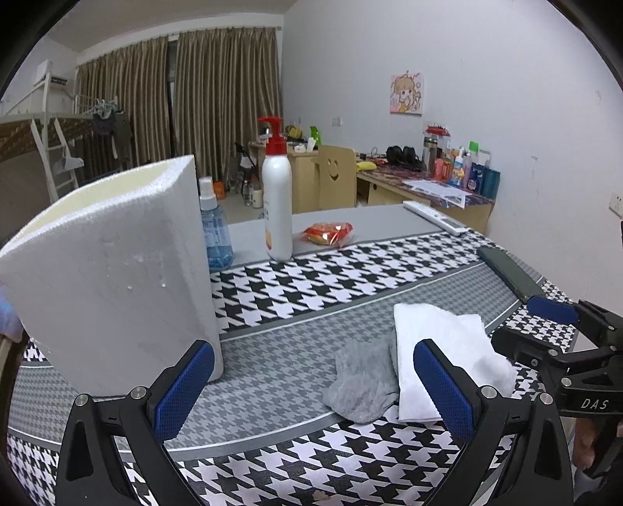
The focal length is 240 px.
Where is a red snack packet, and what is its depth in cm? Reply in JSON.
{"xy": [327, 234], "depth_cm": 37.9}
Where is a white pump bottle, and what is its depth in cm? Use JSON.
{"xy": [277, 195], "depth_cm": 29.1}
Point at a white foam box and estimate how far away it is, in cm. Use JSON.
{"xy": [113, 273], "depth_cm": 9.7}
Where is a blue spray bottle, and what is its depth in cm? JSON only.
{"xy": [214, 230], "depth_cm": 29.4}
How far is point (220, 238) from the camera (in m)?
0.305
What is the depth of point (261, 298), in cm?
27.7
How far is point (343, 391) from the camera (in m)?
0.163
